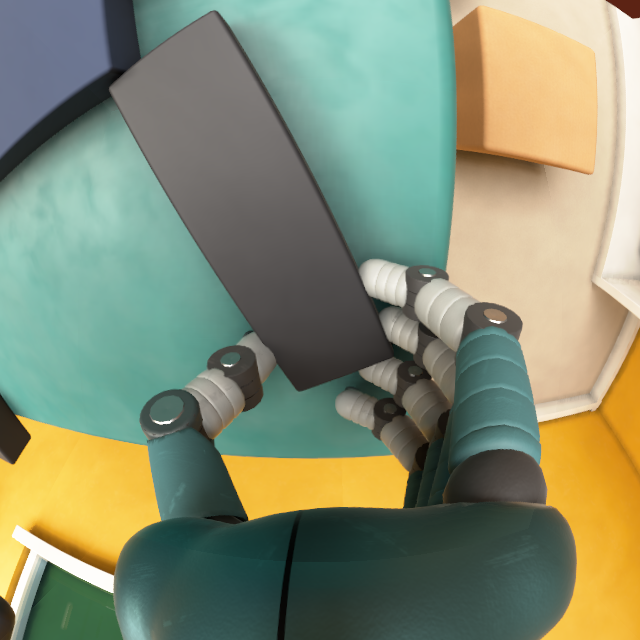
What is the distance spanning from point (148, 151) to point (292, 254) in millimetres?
68

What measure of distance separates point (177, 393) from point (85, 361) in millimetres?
127

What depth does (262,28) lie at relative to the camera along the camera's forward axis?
0.079 m

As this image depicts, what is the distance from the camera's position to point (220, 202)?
0.100 meters

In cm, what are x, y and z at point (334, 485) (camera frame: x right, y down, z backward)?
(5.7, 65.4, -109.8)

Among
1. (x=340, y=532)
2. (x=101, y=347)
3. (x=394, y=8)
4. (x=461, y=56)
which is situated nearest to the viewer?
(x=340, y=532)

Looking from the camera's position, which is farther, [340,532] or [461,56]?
[461,56]

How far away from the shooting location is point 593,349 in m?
1.073

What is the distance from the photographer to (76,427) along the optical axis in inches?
8.36

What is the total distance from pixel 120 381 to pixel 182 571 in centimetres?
18.6

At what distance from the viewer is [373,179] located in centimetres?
11.2

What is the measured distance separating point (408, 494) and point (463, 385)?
0.070 metres

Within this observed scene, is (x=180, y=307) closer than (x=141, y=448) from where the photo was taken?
Yes

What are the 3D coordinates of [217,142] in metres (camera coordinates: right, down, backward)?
(-0.035, -0.060, -0.089)

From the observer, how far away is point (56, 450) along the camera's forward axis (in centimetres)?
113.6

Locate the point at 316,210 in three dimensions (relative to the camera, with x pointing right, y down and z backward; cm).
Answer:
(-0.1, -3.8, -10.2)

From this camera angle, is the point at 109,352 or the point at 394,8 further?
the point at 109,352

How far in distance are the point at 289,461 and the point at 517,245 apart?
1201mm

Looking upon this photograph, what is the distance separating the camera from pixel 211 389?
0.345 feet

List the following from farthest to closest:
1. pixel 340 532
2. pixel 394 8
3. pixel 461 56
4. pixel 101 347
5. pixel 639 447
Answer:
pixel 639 447 > pixel 461 56 > pixel 101 347 > pixel 394 8 > pixel 340 532

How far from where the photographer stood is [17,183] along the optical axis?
10.2cm

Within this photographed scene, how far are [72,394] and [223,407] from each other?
0.186 metres

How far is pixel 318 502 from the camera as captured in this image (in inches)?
40.75
